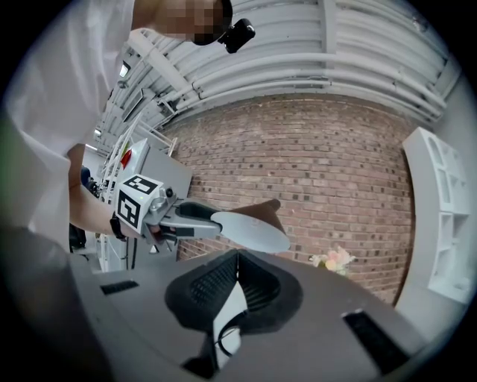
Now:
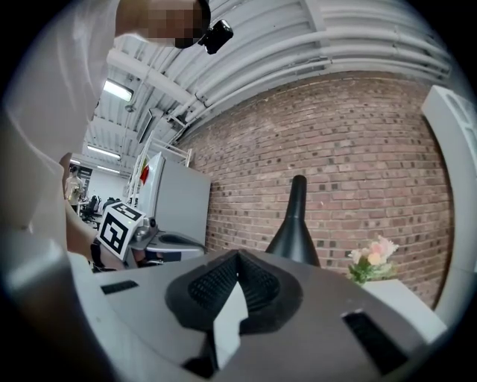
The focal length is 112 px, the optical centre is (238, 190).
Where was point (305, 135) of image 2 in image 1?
[289, 147]
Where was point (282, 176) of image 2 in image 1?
[261, 181]
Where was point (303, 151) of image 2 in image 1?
[284, 161]
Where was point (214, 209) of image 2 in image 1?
hidden
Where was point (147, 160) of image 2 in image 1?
[131, 143]
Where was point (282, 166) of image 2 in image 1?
[262, 171]
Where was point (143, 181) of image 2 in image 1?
[123, 165]
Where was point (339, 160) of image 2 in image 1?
[314, 176]
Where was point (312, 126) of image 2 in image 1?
[297, 140]
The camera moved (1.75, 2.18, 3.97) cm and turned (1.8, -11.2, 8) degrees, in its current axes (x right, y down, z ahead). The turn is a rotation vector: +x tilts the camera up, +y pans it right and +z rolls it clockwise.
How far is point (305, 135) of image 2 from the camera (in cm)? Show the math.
In image 1: (289, 147)
Lens distortion: too large to triangulate
Estimated depth ≈ 74.3 cm
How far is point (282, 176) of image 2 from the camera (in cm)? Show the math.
In image 1: (261, 181)
Lens distortion: small
With the camera's turn undone = (261, 181) rotated by (-1.8, 11.2, -8) degrees = (284, 179)
Disparity in y = 179 − 176 = 3 px, too small to triangulate
Estimated depth ≈ 79.5 cm
